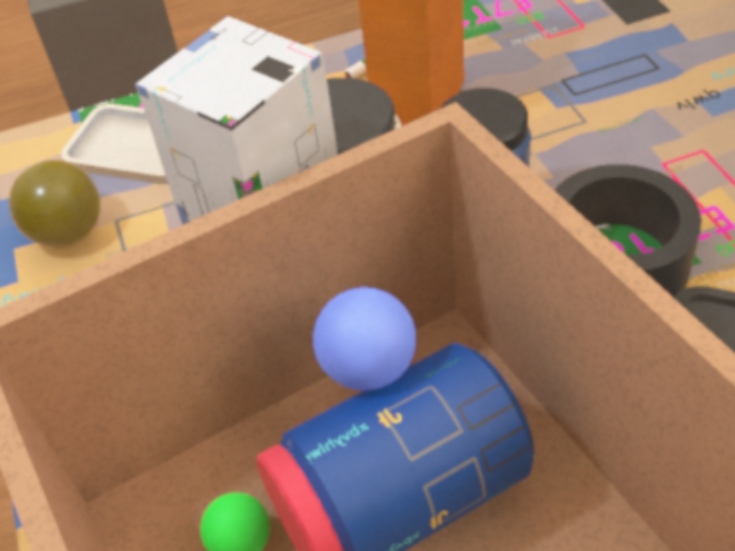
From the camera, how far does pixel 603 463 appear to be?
56.9cm

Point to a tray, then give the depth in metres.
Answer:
(117, 145), 0.830 metres

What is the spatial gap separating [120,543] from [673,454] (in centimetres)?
32.3

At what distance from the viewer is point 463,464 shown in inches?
20.07

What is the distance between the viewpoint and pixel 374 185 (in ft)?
1.809

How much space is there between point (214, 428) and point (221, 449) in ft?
0.046

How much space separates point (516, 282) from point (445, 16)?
0.276m

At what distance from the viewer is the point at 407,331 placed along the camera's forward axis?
20.42 inches

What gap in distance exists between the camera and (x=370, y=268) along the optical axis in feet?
1.959

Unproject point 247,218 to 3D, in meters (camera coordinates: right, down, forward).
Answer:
(-0.064, -0.031, 0.516)

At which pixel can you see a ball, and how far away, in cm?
(235, 527), 53.5 cm

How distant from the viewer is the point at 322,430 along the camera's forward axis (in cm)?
51.5

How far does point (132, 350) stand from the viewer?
534 mm

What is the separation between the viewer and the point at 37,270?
74.1 cm

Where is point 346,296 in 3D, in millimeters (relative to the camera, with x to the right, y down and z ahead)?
(-11, 11, 523)

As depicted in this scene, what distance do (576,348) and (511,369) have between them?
102 mm

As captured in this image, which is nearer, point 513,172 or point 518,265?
point 513,172
